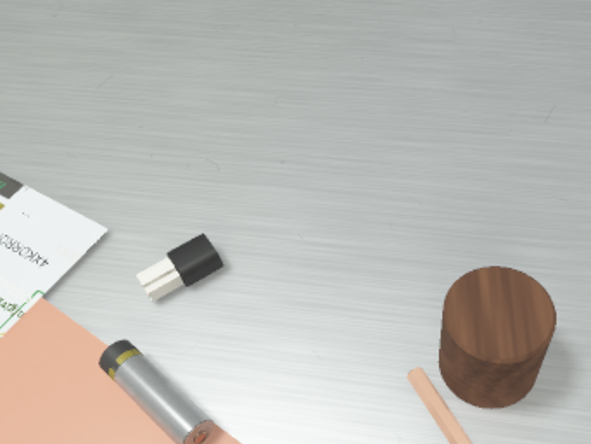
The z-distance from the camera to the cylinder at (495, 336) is 21.3cm.
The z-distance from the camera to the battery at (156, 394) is 24.4cm.
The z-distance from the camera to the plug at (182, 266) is 28.4cm.
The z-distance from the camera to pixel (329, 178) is 32.0cm.
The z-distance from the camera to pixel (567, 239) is 28.0cm.
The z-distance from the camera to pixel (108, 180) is 33.8cm.
